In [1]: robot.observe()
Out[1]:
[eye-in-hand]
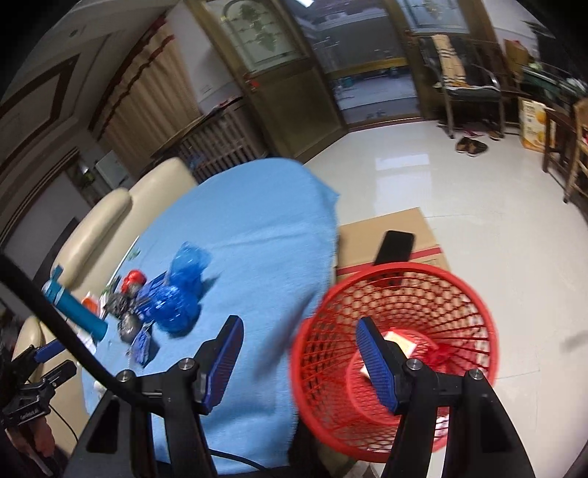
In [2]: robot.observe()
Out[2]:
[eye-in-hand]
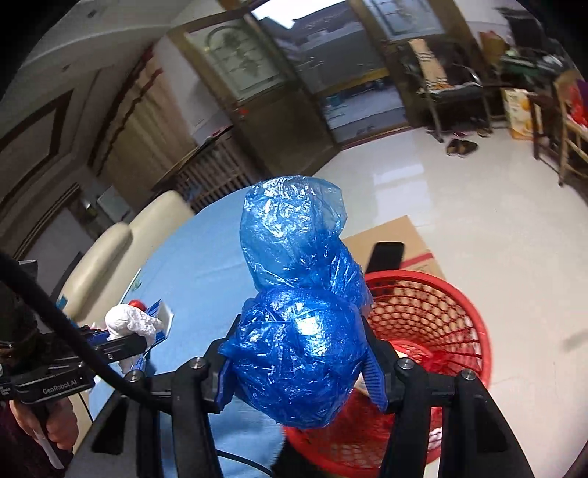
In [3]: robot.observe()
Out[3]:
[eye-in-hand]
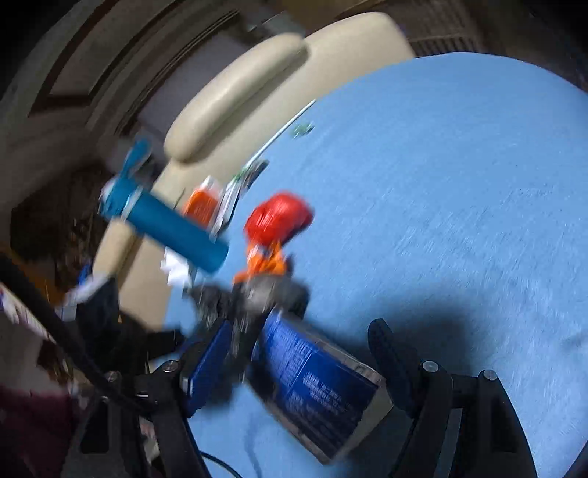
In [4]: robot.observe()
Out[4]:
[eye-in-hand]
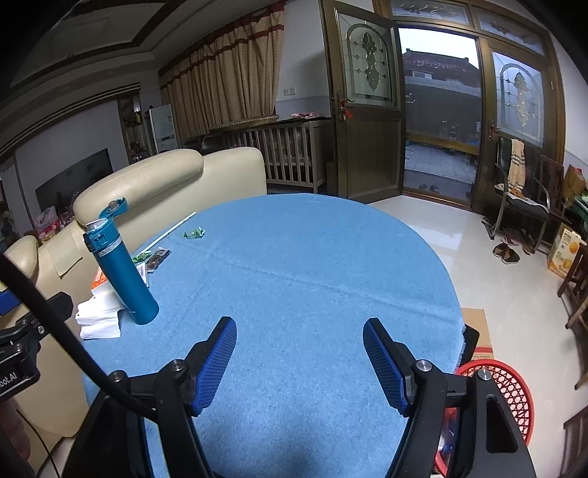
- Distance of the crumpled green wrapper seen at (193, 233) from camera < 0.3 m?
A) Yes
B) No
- B
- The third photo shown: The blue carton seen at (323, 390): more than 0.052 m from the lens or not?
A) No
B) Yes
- B
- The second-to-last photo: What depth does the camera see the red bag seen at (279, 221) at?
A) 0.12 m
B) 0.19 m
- B
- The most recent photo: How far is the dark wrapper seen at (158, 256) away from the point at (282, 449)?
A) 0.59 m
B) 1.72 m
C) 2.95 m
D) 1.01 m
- A
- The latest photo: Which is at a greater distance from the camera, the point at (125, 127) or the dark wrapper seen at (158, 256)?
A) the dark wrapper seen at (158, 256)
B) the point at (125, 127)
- B
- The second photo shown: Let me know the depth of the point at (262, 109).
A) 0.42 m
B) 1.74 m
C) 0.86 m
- B
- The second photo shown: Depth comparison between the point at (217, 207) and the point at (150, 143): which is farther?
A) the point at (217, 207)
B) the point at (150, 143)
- B
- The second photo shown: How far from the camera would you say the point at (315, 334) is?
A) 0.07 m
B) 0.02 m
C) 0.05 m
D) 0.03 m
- A
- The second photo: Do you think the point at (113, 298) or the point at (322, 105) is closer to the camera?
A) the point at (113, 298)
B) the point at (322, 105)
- A
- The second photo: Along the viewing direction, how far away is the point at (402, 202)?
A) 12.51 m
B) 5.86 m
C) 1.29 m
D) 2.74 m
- C
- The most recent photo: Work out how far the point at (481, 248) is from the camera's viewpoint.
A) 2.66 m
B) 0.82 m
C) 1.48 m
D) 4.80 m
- C
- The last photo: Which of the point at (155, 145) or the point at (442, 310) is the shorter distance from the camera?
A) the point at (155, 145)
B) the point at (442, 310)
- B
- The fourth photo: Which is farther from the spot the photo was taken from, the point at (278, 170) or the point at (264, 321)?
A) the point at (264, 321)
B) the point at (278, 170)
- B
